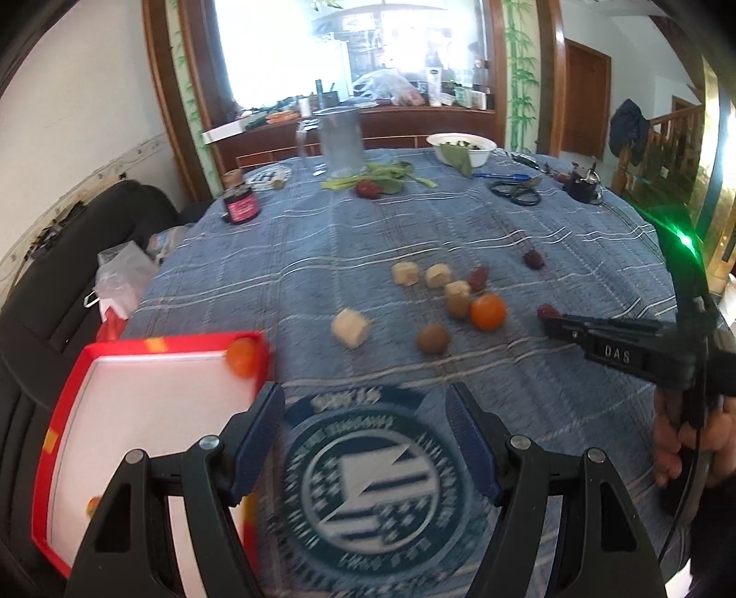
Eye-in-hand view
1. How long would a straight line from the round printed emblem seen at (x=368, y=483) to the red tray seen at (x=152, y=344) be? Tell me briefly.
Estimated: 23.4 cm.
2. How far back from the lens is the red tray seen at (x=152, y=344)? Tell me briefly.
About 22.1 cm.
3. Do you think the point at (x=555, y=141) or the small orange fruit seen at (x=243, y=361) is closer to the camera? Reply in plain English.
The small orange fruit seen at (x=243, y=361), by the look of it.
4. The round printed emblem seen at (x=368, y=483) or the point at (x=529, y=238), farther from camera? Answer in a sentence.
The point at (x=529, y=238), it's more distant.
